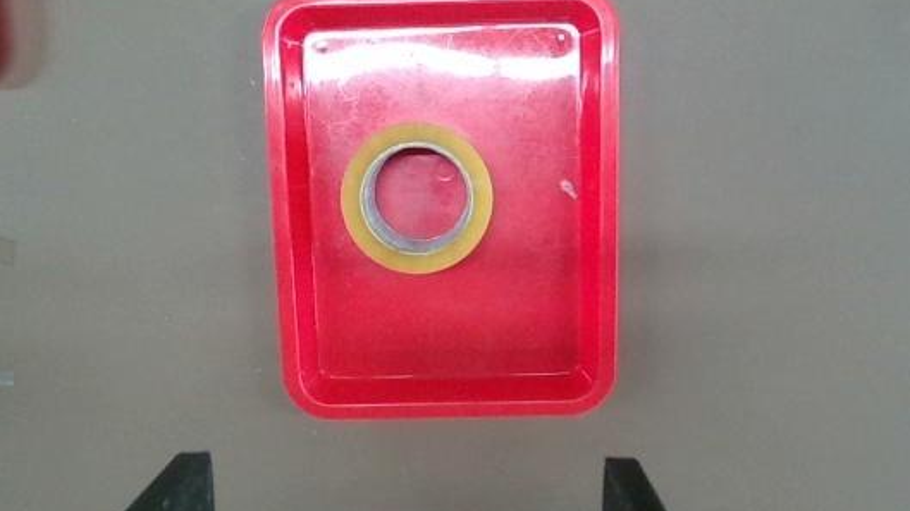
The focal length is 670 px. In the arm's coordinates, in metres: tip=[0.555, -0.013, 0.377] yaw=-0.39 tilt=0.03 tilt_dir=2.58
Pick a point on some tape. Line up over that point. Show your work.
Tape: at (417, 260)
Spot straight below the gripper: (450, 263)
Gap right in the picture ≈ -0.025 m
Gap up in the picture ≈ 0.002 m
Picture right, in the arm's axes = (cos(yaw), sin(yaw)) = (cos(-0.39), sin(-0.39)) = (0.925, -0.380)
Picture up, in the arm's axes = (-sin(yaw), cos(yaw)) = (0.380, 0.925)
Move = gap right × picture right + gap up × picture up = -0.025 × (0.925, -0.380) + 0.002 × (0.380, 0.925) = (-0.022, 0.011) m
Goal = tip + move = (0.555, -0.013) + (-0.022, 0.011) = (0.533, -0.002) m
Distance to move = √((-0.022)² + 0.011²) = 0.025 m
Already lined up (within 0.02 m)? 0.025 ≥ 0.02, so no
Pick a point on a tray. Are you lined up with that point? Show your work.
Tray: at (575, 315)
Spot straight below the gripper: (450, 263)
Gap right in the picture ≈ 0.101 m
Gap up in the picture ≈ -0.053 m
Picture right, in the arm's axes = (cos(yaw), sin(yaw)) = (cos(-0.39), sin(-0.39)) = (0.925, -0.380)
Picture up, in the arm's axes = (-sin(yaw), cos(yaw)) = (0.380, 0.925)
Move = gap right × picture right + gap up × picture up = 0.101 × (0.925, -0.380) + (-0.053) × (0.380, 0.925) = (0.073, -0.087) m
Goal = tip + move = (0.555, -0.013) + (0.073, -0.087) = (0.628, -0.100) m
Distance to move = √(0.073² + (-0.087)²) = 0.114 m
Lined up (within 0.02 m)? 0.114 ≥ 0.02, so no
